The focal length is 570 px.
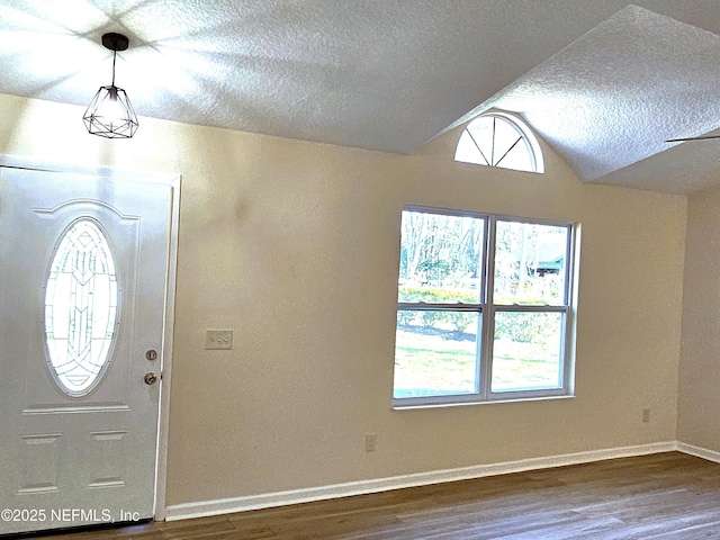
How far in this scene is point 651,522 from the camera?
12.0ft

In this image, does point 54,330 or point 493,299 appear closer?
point 54,330

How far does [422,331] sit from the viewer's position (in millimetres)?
4250

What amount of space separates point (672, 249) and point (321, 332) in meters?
3.54

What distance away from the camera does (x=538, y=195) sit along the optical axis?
181 inches

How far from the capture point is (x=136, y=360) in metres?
3.32

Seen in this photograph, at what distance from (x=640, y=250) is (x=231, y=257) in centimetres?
364

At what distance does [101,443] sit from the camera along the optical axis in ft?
10.6

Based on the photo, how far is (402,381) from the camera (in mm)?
4164

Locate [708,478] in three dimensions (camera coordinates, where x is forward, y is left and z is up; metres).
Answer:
(4.56, -2.76, -1.66)

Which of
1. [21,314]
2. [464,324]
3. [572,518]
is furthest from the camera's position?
[464,324]

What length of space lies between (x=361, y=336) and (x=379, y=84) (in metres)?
1.66

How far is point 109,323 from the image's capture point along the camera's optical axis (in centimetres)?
325

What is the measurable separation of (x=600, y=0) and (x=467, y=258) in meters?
2.20

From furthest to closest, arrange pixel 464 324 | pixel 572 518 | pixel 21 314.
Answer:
pixel 464 324
pixel 572 518
pixel 21 314

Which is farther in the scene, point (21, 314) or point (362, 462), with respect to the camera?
point (362, 462)

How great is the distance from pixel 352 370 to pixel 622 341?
2614 mm

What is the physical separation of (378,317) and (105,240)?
5.90 feet

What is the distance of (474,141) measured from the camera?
444 cm

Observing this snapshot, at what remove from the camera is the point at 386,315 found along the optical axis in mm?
3994

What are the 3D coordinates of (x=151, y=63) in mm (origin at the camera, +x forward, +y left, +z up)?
(2891, 1051, 1040)

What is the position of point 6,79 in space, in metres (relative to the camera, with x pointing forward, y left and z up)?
(2.89, 1.78, 0.96)

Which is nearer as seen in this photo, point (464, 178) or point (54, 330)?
point (54, 330)
